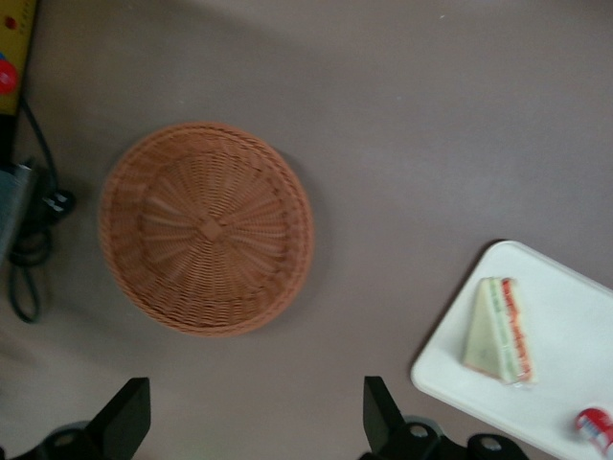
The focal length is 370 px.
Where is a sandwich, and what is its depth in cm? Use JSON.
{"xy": [499, 331], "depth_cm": 49.7}
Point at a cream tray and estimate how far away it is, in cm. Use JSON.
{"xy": [565, 373], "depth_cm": 55.7}
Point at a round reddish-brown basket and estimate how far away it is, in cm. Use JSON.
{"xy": [206, 227], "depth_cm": 53.2}
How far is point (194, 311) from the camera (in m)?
0.541
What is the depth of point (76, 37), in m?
0.508
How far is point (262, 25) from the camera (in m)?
0.491
